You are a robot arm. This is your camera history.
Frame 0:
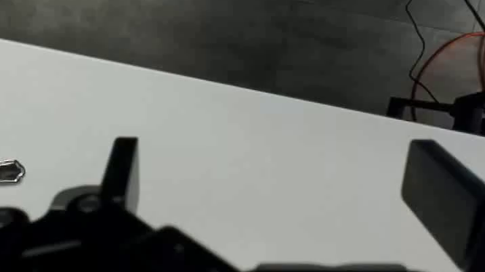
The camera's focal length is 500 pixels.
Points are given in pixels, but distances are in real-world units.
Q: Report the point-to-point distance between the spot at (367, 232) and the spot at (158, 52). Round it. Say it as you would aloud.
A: Ninety-one centimetres
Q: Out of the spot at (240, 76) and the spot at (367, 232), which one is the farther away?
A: The spot at (240, 76)
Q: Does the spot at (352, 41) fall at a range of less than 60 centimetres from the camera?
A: No
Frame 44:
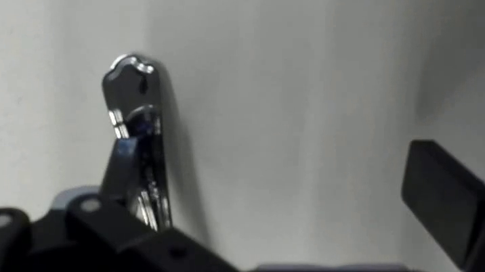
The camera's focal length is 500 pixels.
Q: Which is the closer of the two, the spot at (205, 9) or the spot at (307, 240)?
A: The spot at (205, 9)
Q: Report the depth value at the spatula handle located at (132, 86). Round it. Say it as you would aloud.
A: Seventeen centimetres
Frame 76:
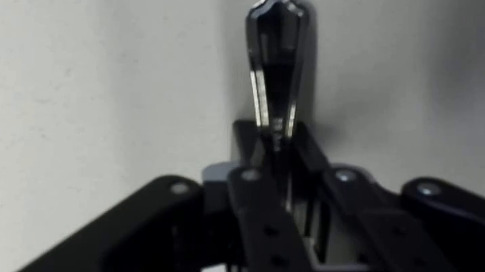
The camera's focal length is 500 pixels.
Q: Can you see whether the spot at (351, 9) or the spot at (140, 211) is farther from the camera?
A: The spot at (351, 9)
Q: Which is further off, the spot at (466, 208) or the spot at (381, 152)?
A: The spot at (381, 152)
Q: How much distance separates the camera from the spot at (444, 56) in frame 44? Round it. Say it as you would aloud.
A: Nineteen centimetres
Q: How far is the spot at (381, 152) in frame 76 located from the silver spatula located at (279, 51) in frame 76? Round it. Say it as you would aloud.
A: Five centimetres
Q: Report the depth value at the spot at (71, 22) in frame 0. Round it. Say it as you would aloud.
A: One hundred twenty-three centimetres
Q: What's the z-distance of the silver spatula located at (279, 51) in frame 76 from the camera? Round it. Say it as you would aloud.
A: Sixteen centimetres
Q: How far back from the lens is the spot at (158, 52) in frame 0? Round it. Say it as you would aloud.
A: One hundred twenty-five centimetres
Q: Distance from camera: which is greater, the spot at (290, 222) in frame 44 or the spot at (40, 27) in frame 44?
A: The spot at (290, 222) in frame 44
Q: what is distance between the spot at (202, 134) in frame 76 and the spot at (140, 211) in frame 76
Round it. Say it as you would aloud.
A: Six centimetres
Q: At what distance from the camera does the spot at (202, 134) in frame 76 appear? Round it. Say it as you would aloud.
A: Seventeen centimetres
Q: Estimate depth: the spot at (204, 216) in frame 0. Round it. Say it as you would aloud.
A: Forty-three centimetres
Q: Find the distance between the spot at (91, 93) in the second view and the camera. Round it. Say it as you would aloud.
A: Seventeen centimetres
